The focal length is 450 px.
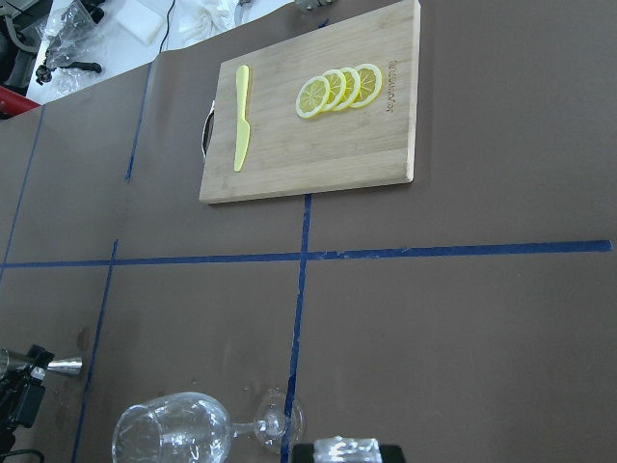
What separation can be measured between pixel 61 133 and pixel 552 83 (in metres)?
0.98

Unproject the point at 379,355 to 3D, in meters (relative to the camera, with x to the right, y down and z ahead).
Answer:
(0.075, 0.135, 0.479)

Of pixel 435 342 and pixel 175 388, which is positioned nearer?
pixel 435 342

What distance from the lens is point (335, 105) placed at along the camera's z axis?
1.859 ft

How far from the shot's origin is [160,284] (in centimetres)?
69.7

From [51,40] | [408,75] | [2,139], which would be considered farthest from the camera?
[51,40]

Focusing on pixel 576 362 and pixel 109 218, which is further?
pixel 109 218

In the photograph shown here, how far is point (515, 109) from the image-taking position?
1.534 ft

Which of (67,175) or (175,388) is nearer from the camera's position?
(175,388)

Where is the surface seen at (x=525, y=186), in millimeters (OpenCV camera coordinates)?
(215, -43, 442)

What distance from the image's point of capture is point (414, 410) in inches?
17.53

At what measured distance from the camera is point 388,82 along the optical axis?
542mm

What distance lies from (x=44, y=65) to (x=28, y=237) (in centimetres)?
59.3

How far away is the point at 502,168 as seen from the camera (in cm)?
45.9

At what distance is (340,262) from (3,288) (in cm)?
83.4

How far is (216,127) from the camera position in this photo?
0.69 m

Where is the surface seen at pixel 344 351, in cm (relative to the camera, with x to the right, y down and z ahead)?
(3.9, 13.7, 50.2)

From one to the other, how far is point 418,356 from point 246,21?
0.76m

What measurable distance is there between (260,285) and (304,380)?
0.451ft

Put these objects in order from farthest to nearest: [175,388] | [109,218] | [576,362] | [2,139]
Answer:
[2,139]
[109,218]
[175,388]
[576,362]

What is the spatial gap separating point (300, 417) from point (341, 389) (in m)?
0.06

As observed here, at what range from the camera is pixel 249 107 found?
2.178ft

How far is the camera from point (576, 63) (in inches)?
17.57
